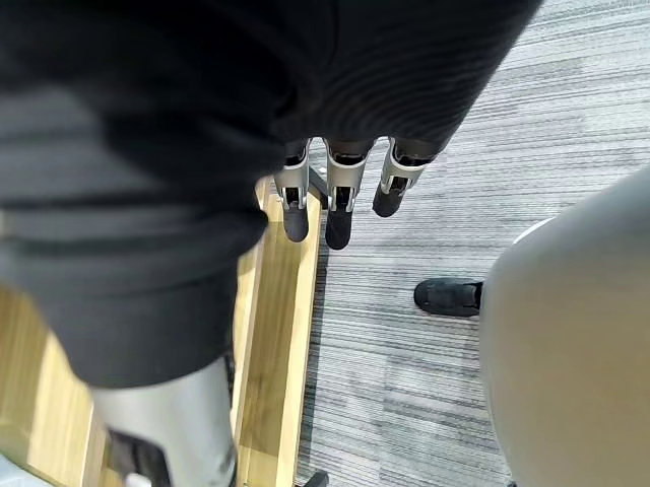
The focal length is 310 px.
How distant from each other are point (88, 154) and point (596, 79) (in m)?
0.699

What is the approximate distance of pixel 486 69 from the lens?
65mm

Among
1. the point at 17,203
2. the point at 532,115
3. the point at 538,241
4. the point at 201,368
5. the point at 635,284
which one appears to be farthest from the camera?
the point at 532,115

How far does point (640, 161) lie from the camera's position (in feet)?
1.446

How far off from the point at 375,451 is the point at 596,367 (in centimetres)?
53.3

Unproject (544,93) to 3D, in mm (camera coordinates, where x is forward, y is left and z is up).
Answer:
(506, -379, 266)

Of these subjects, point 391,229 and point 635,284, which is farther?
point 391,229

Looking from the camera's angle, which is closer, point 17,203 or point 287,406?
point 17,203

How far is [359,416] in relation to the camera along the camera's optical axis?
0.560 meters

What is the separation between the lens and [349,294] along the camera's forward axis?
0.602 m

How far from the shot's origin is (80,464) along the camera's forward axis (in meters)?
0.224

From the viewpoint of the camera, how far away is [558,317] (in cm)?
12.2

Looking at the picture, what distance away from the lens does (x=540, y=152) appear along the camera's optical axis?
0.494m

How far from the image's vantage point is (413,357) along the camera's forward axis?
1.752 feet

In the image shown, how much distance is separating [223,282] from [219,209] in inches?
0.61

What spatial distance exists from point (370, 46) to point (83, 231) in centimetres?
5.5

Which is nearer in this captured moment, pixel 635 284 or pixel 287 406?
pixel 635 284

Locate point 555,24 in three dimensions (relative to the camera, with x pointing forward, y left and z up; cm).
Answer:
(51.5, -40.9, 39.3)

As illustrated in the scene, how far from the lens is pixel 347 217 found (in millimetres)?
169

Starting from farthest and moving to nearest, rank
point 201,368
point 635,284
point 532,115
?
1. point 532,115
2. point 635,284
3. point 201,368

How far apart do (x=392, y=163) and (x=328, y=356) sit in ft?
1.729

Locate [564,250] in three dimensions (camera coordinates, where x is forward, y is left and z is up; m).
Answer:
(0.126, -0.102, 0.002)

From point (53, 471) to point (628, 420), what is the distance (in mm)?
359
